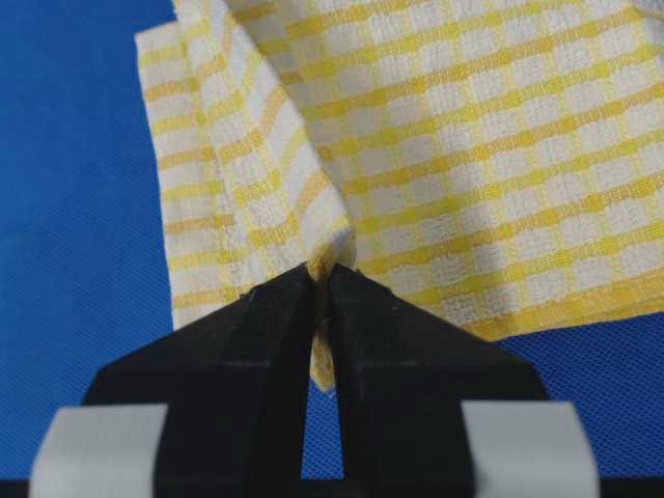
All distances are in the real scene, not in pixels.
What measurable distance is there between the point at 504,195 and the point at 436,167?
0.93 inches

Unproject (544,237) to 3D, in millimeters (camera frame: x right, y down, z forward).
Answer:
(67, -7, 209)

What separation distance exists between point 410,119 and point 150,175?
96mm

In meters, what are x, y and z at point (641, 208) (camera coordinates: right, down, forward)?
(0.096, -0.015, 0.206)

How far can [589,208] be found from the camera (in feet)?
0.684

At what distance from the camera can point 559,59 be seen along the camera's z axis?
8.71 inches

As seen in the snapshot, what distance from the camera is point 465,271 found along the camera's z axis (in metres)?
0.211

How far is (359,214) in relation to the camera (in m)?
0.220

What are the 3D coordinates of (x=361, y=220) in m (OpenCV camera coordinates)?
(0.011, -0.012, 0.220)

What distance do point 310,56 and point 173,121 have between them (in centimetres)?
5.4

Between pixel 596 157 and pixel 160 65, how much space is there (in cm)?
15.7

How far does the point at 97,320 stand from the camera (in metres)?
0.235

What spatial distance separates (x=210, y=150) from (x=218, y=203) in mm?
21

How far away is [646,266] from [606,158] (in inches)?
1.42

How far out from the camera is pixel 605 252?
8.06 inches

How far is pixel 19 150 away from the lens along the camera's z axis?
0.260 meters

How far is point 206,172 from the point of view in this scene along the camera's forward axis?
233 millimetres

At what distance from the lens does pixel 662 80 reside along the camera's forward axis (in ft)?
0.700
